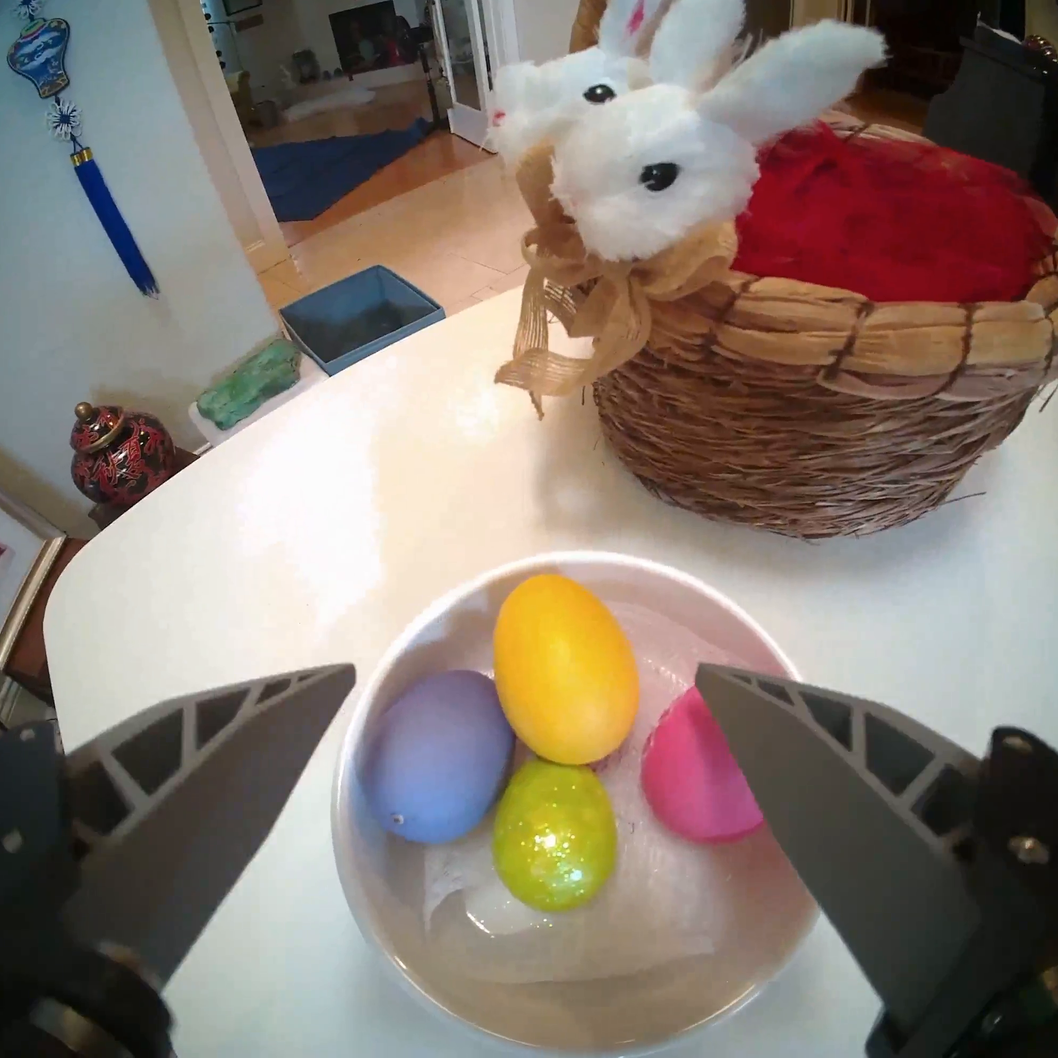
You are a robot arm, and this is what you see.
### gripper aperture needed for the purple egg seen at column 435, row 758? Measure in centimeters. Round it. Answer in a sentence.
The purple egg seen at column 435, row 758 measures 4 cm across.

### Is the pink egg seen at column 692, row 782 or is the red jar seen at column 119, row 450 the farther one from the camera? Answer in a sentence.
Depth comparison of the pink egg seen at column 692, row 782 and the red jar seen at column 119, row 450: the farther is the red jar.

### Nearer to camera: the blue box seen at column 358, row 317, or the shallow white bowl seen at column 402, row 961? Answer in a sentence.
Weighing the blue box seen at column 358, row 317 against the shallow white bowl seen at column 402, row 961 for camera distance, the nearer is the shallow white bowl.

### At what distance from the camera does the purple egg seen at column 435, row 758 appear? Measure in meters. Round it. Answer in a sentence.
Measured from the camera, the purple egg seen at column 435, row 758 is 0.13 m away.

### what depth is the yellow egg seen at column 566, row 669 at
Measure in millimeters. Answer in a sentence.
Seen from the camera, the yellow egg seen at column 566, row 669 lies at a depth of 137 mm.

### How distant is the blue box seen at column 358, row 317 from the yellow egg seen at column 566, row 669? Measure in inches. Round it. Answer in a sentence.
Going straight from the yellow egg seen at column 566, row 669 to the blue box seen at column 358, row 317 covers 61 in.

